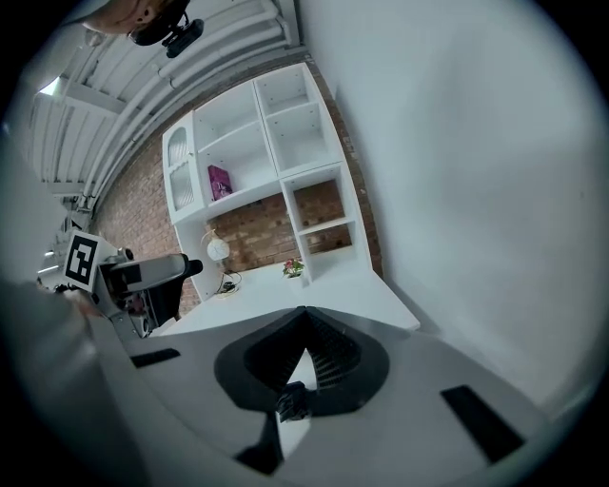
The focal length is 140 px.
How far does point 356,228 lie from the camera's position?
652mm

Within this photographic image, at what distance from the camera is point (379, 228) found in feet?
2.861

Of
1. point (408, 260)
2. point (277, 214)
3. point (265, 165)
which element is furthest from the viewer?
point (277, 214)

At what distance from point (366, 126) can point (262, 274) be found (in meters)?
1.056

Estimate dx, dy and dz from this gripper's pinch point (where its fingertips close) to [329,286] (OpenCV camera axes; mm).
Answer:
(103, 160, 506)

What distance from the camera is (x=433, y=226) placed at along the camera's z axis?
373 mm

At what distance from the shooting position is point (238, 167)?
0.842 meters

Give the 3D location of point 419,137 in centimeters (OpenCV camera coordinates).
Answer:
(32.5, -29.7, 30.5)

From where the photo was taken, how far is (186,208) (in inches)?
25.47

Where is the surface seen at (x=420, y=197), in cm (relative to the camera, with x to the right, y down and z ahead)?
(37.8, -13.9, 40.3)

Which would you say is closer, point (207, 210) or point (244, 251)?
point (207, 210)

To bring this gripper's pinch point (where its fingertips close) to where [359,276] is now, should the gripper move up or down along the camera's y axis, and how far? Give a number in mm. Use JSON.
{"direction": "down", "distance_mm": 120}

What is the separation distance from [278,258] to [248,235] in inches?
10.65

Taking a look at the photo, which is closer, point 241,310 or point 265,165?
point 241,310

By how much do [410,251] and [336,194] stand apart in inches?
22.06

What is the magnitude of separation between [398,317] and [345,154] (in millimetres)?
947

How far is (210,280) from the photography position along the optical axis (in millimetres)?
861

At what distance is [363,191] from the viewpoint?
35.30 inches

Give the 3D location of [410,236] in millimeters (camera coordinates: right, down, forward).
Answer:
(426, -9, 524)

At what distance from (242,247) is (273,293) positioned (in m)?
0.490

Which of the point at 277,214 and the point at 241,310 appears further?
the point at 277,214

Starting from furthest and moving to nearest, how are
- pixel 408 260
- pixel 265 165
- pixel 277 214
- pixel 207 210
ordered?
1. pixel 277 214
2. pixel 265 165
3. pixel 207 210
4. pixel 408 260

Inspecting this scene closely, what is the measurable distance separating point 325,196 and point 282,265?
0.538 m

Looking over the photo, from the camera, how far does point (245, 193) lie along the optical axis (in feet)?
2.154

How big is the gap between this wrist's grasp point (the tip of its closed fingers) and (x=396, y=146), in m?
0.610

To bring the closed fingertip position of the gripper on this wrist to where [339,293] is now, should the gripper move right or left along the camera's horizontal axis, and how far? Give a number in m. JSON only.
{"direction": "right", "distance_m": 0.130}

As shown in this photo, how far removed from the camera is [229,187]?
84.2 cm
